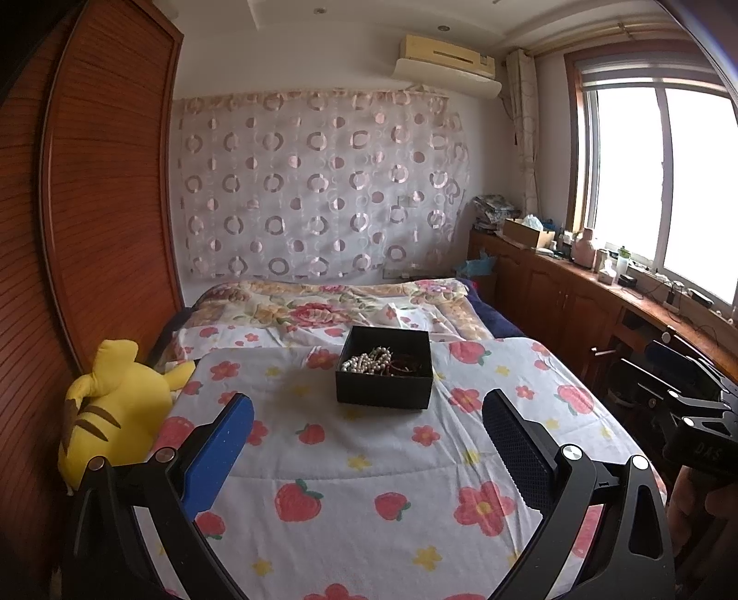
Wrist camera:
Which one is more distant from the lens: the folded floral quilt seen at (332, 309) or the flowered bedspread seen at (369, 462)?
the folded floral quilt
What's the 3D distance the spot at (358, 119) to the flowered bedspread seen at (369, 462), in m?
2.15 meters
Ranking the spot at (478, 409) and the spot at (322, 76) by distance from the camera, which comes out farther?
the spot at (322, 76)
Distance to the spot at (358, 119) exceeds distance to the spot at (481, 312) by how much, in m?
0.44 meters
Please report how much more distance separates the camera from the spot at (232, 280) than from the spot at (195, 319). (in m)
1.02 meters
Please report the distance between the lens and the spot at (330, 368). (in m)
0.45 meters
